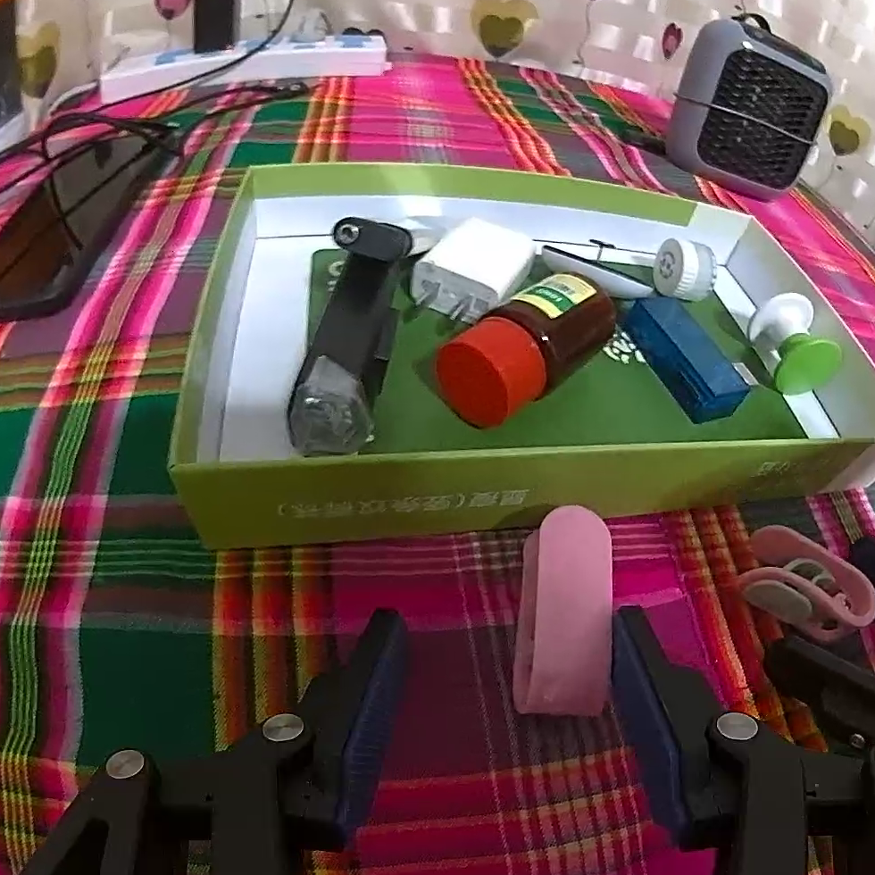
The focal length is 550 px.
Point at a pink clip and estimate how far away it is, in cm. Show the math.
Location: (563, 614)
Endpoints: (560, 716), (569, 505)
Span in the image = √((569 − 560)² + (716 − 505)²) = 211 px
Real span ≈ 4.8 cm
Distance = focal length × real span ÷ span in the image = 550 × 4.8 ÷ 211 = 12.5 cm
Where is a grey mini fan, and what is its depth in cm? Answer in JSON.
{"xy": [751, 110], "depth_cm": 29.1}
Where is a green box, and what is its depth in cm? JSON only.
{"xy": [532, 498], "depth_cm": 13.4}
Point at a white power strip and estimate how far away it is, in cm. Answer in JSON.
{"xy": [247, 70], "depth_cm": 31.9}
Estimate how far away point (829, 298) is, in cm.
28.4
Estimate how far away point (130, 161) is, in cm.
21.0
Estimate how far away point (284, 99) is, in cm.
30.0
